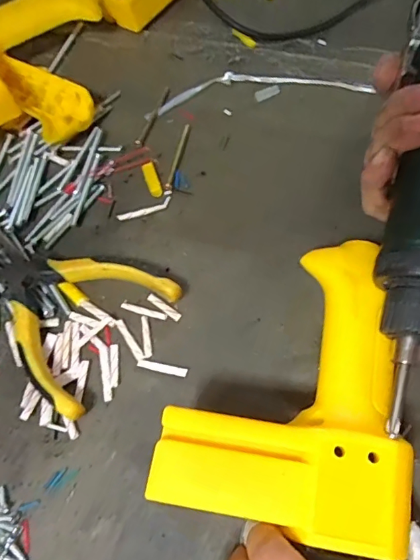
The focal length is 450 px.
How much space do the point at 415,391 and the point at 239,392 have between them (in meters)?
0.100

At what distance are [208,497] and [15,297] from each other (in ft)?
0.565

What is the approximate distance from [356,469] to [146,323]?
0.151m

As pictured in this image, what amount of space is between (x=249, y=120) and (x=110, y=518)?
0.291 m

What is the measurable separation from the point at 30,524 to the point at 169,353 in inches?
4.58

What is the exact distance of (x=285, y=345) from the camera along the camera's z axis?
26.7cm

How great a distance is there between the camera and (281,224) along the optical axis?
314mm

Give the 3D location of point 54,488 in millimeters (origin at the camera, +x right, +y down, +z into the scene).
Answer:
(-84, 114, 243)

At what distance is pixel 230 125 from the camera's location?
0.359 metres

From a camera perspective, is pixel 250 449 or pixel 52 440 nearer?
pixel 250 449

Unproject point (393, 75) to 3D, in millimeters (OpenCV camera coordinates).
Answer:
(92, -101, 230)

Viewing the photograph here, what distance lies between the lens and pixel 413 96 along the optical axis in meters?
0.212

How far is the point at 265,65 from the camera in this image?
1.252 feet

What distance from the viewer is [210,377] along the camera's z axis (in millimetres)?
263

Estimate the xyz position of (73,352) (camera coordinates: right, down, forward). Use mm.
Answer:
(-82, 46, 280)

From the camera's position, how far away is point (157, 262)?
0.308 metres

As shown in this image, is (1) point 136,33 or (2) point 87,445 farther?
(1) point 136,33

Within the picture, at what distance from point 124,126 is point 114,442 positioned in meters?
0.243

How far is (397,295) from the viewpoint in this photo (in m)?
0.199

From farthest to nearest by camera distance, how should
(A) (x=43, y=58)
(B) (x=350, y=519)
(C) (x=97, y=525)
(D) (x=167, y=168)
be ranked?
(A) (x=43, y=58), (D) (x=167, y=168), (C) (x=97, y=525), (B) (x=350, y=519)

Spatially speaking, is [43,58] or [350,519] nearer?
[350,519]

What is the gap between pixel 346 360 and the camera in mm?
220

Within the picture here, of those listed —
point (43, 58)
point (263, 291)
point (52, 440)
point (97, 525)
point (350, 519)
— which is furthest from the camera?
point (43, 58)
